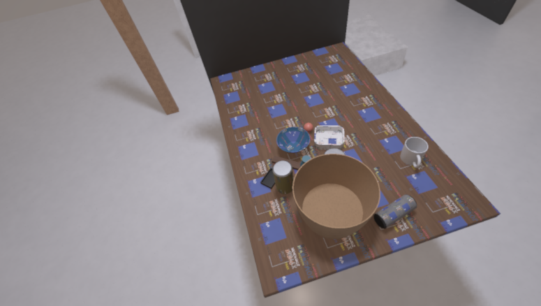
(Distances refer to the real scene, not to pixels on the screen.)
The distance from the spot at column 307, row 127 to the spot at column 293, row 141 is 3.3 in.
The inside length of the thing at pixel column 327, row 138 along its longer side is 4.2 in.
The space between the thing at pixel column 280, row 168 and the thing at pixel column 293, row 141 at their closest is 3.4 in.
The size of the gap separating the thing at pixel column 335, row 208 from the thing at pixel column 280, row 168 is 1.2 in.
